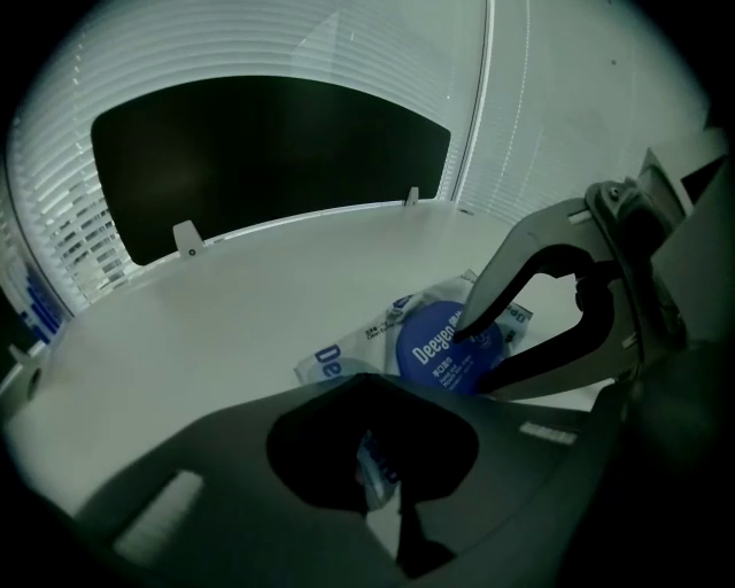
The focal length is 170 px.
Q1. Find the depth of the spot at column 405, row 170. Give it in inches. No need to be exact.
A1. Around 16 inches

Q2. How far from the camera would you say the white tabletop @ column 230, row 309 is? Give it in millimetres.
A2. Around 162 millimetres

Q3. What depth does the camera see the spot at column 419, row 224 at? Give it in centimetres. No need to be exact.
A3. Around 38 centimetres

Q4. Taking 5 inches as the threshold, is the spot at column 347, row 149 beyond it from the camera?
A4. Yes

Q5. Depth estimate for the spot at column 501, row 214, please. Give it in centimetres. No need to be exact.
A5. Around 55 centimetres

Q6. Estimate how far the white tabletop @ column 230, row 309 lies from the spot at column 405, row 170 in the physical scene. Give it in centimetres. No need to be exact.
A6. Around 50 centimetres

